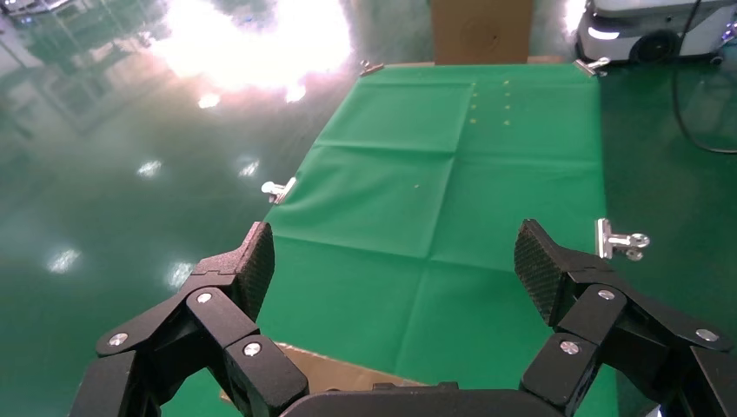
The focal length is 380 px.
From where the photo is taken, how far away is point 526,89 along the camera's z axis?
860mm

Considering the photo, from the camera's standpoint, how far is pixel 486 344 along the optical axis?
0.509 m

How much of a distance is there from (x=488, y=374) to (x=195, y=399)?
39.5 centimetres

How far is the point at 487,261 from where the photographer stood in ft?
1.926

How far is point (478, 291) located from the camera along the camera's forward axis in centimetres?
55.9

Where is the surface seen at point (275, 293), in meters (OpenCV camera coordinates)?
(-0.150, 0.128, 0.605)

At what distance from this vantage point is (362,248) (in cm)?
63.9

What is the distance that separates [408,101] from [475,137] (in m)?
0.209

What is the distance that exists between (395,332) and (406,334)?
15mm

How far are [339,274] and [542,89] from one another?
626 mm

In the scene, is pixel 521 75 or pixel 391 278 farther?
pixel 521 75

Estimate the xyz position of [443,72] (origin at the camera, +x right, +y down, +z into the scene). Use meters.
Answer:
(0.190, -0.361, 0.966)

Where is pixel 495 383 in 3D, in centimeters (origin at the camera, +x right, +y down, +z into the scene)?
(16.0, 21.6, 47.6)

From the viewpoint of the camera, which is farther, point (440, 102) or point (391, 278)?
point (440, 102)

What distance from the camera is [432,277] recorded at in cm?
58.5

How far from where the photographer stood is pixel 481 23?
4.672ft

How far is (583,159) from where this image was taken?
0.686 m

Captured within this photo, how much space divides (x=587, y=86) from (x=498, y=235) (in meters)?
0.467

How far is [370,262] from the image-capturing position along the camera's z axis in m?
0.619

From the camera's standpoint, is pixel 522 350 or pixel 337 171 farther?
pixel 337 171

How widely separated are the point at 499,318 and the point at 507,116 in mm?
463
